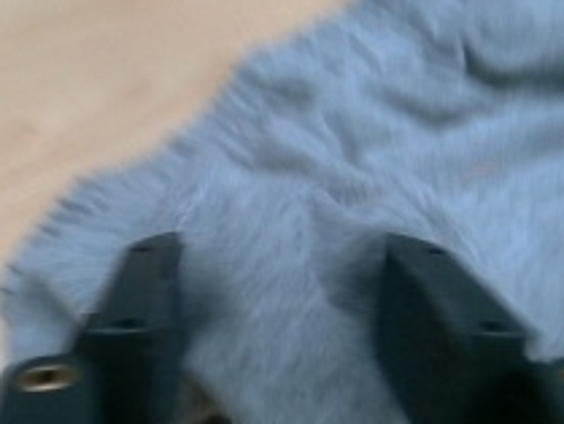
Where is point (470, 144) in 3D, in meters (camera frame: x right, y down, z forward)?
(0.062, -0.022, 0.205)

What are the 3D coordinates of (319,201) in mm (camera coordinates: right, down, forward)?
(10, -3, 171)

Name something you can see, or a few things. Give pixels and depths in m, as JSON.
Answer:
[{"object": "shorts", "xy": [487, 128], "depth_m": 0.210}]

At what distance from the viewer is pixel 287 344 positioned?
117mm

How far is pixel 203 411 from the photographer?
0.476 feet

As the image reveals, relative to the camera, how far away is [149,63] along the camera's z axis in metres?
0.244

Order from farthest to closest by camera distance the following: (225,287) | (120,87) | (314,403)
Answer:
(120,87) → (225,287) → (314,403)

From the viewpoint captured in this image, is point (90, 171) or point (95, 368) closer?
point (95, 368)

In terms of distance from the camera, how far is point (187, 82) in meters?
0.239

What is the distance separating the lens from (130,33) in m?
0.256

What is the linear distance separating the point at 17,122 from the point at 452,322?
0.192 m

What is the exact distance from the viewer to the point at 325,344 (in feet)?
0.387

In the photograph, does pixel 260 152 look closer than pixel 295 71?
Yes

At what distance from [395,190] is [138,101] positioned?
4.22 inches

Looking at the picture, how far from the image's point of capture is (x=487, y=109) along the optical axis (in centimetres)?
21.9

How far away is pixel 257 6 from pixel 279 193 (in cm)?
13.4

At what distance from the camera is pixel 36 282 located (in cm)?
16.6

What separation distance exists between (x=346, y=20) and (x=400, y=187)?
8.7cm
